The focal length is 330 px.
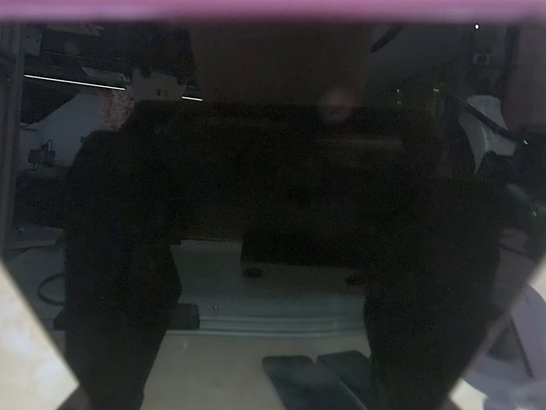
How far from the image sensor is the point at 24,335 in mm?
235

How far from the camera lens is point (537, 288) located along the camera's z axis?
10.58 inches

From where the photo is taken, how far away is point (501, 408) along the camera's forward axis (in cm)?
21.5

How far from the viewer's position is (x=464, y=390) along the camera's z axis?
0.249 m

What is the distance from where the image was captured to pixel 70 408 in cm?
7.1

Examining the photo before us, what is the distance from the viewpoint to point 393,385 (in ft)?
0.262

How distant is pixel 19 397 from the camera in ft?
0.744

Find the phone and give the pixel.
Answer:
[272,169]
